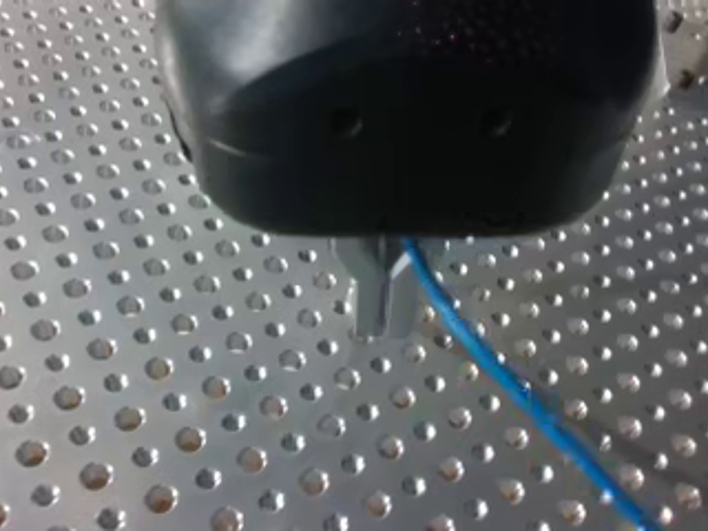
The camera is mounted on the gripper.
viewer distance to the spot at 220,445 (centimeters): 21
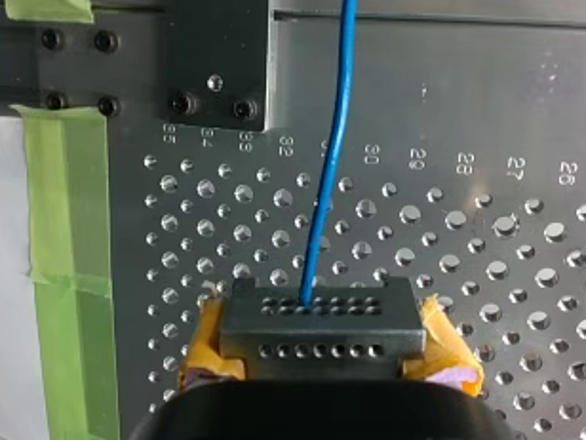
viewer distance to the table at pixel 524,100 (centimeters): 23
